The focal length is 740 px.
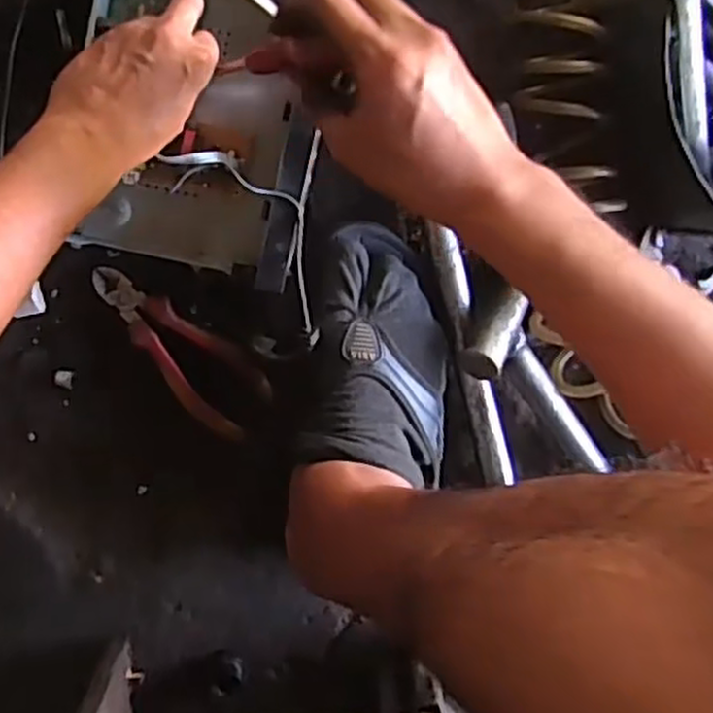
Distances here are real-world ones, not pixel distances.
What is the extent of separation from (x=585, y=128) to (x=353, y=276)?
0.225 m

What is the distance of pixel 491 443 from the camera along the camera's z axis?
0.646 metres

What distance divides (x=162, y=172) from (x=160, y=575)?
0.332m

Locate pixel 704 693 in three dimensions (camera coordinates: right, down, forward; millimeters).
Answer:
(76, 73, 208)

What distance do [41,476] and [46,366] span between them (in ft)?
0.296

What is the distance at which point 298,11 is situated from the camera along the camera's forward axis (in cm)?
36.0

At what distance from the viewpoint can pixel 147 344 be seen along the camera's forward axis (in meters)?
0.578

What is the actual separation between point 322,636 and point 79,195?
44.5 cm

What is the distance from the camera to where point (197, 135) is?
0.545 metres

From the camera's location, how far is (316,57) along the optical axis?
386 millimetres

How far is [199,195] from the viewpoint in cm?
56.0

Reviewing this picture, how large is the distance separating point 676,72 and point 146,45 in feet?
1.259

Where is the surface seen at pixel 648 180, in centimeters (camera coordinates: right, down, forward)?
(22.6, -14.9, 62.9)

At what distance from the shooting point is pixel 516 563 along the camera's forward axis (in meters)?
0.279

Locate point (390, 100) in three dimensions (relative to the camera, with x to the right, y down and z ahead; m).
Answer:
(0.015, -0.129, 0.359)

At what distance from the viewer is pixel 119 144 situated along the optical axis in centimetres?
42.1

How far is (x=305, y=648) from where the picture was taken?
692 millimetres

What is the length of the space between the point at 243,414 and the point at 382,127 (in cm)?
31.0
